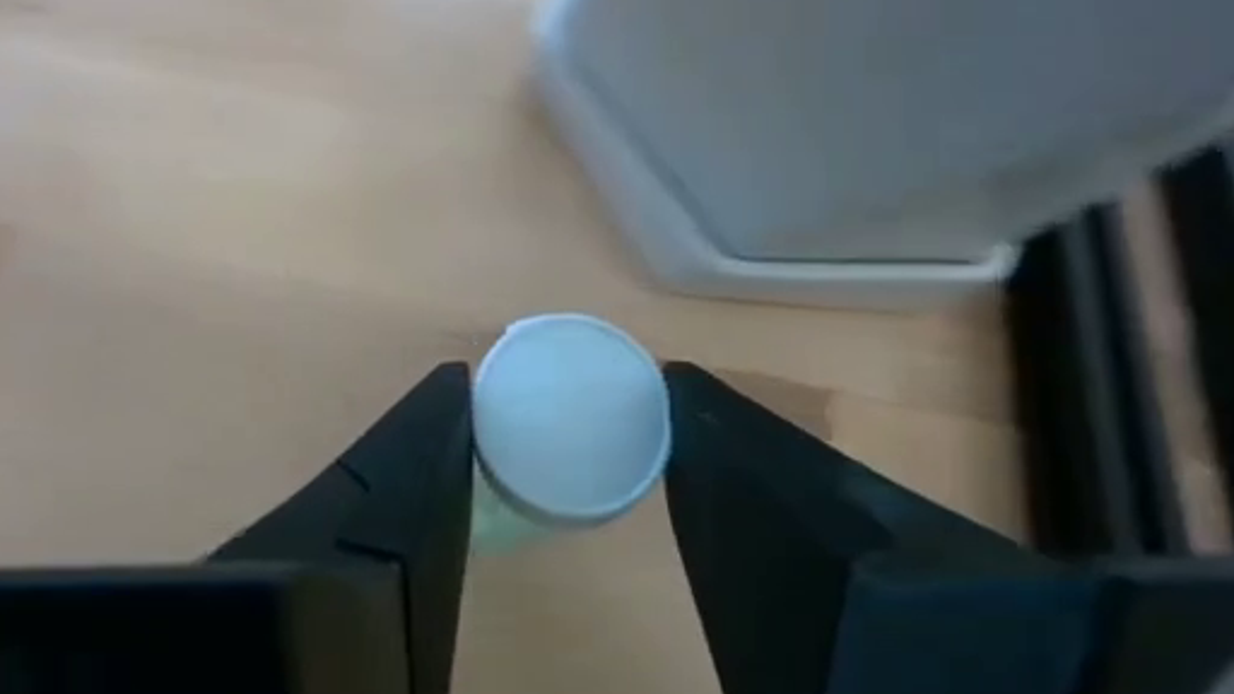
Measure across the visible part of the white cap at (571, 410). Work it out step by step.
True span ~ 2.7 cm
Endpoints: (571, 314), (571, 524)
Span in the image = 524 - 314 = 210 px
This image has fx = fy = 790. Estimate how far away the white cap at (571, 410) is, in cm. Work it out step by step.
Distance = focal length * true span / span in the image = 790 * 2.7 / 210 = 10.2 cm
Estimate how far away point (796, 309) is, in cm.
18.5
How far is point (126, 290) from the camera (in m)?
0.163
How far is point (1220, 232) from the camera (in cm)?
19.0
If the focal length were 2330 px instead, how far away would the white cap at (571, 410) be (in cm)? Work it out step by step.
Distance = focal length * true span / span in the image = 2330 * 2.7 / 210 = 30.0 cm
